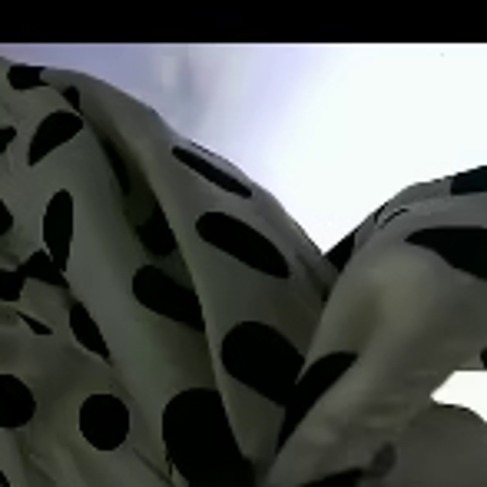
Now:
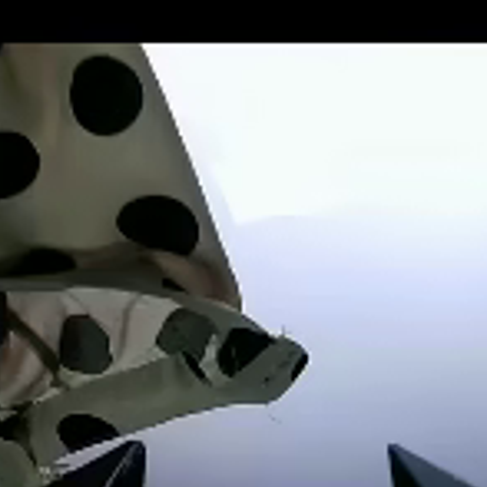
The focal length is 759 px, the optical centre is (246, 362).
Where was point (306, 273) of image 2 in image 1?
out of view
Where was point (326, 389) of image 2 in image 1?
out of view
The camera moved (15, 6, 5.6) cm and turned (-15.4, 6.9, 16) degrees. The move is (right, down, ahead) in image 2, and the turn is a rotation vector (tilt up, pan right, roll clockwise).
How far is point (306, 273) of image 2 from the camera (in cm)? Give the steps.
In image 1: out of view, so can't triangulate
Depth by eye: about 28.8 cm
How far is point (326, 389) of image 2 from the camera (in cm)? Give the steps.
In image 1: out of view, so can't triangulate
Depth by eye: about 31.1 cm
